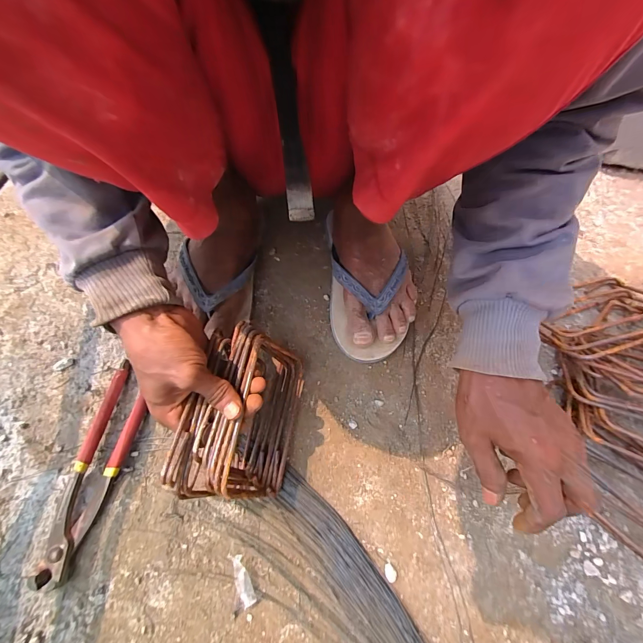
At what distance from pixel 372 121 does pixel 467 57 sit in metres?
0.08

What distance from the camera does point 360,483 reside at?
357 millimetres

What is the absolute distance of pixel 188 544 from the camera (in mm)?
331

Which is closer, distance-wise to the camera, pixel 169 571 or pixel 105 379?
pixel 169 571

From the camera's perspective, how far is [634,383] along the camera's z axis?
0.34m

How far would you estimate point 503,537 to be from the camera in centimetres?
33.9

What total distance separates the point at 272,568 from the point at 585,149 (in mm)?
462

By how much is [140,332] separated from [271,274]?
0.755 ft

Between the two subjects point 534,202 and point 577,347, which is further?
point 577,347

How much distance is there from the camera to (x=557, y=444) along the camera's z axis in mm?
233

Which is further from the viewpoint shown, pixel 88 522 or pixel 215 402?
pixel 88 522

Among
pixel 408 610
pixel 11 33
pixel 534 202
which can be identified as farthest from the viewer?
pixel 408 610

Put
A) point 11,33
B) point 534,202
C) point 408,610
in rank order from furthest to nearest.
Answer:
point 408,610, point 534,202, point 11,33

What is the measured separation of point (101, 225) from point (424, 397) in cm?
37.7

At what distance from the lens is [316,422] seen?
1.262 feet

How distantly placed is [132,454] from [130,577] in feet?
0.37

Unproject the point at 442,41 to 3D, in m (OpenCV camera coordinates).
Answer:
(0.047, -0.108, 0.127)

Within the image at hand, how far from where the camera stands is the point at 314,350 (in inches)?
16.66

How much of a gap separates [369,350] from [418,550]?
213 millimetres

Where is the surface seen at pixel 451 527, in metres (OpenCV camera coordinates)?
(0.136, 0.214, 0.340)

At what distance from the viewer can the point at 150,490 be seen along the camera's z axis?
1.153ft

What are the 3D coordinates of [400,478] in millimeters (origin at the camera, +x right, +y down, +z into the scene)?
(86, 172, 359)

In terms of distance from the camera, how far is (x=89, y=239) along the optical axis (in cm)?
26.4
